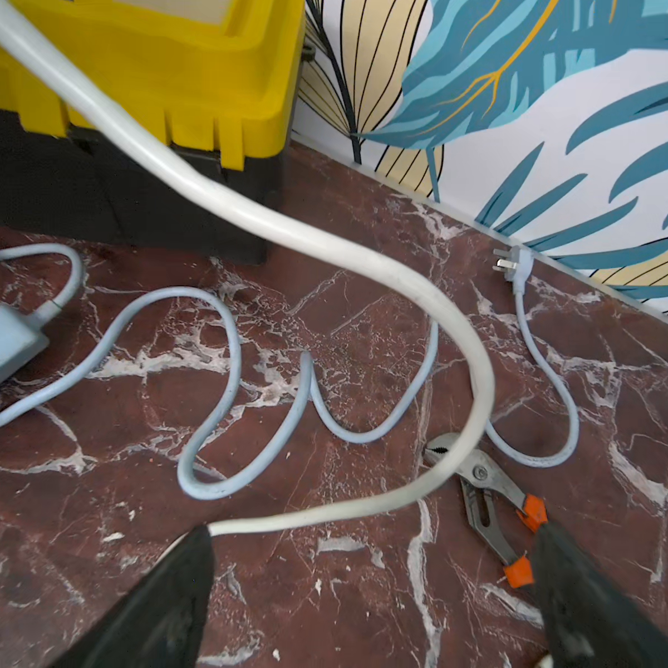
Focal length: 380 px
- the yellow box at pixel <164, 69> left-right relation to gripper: left
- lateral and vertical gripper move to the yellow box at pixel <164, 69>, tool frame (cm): left by 11, then up by 11
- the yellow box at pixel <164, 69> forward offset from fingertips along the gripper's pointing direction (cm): 18
